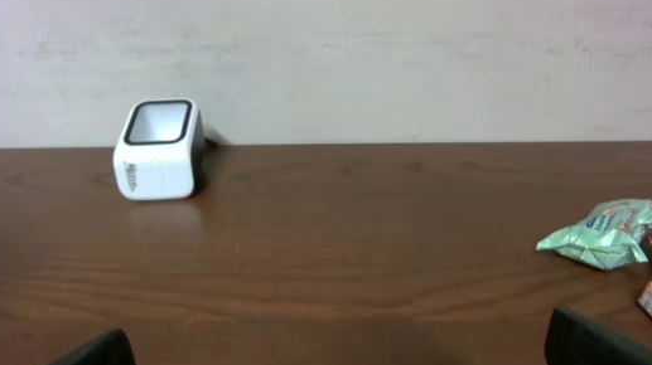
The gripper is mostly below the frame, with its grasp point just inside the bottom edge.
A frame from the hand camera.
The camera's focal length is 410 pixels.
The side of the gripper that the teal packet at pixel <602, 239> is on is the right.
Counting only the direction the gripper points, the teal packet at pixel <602, 239> is ahead of the jaw tips by 23.2 centimetres.
